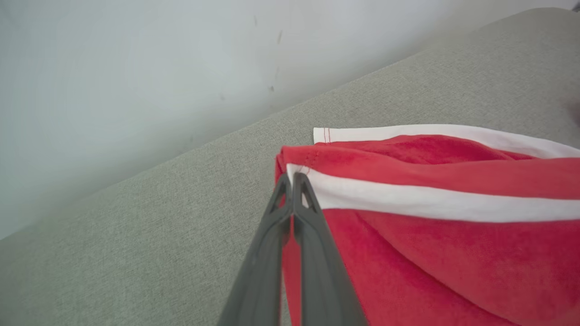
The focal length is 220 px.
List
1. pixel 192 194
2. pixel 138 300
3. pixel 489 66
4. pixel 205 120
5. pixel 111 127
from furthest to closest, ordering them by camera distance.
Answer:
pixel 205 120 > pixel 111 127 > pixel 489 66 > pixel 192 194 > pixel 138 300

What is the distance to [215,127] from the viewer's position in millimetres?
399

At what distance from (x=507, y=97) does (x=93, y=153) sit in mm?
552

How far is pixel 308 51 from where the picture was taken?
35.7cm

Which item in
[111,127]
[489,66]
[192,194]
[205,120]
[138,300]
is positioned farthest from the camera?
[205,120]

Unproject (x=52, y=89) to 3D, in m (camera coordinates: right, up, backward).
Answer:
(-0.276, 0.079, -0.243)

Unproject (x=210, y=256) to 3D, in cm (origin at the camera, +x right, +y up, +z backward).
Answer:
(-6.2, -7.8, -17.2)

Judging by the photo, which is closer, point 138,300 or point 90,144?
point 138,300

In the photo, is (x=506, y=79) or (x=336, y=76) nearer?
(x=506, y=79)

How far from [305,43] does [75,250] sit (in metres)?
0.38

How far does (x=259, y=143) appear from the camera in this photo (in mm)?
230

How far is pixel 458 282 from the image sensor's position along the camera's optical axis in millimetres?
159

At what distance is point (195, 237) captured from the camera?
0.597 feet

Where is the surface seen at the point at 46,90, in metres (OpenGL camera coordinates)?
(-0.281, 0.077, -0.241)

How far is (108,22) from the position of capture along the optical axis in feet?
0.72

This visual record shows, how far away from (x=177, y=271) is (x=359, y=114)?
0.727 ft

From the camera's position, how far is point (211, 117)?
0.38 m

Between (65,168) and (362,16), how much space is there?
52.6 centimetres

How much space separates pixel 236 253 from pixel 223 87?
25.9 centimetres

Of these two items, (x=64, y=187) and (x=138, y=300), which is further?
(x=64, y=187)

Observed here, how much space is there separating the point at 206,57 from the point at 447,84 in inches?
11.88

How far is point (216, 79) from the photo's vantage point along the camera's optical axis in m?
0.33

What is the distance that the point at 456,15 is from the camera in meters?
0.43
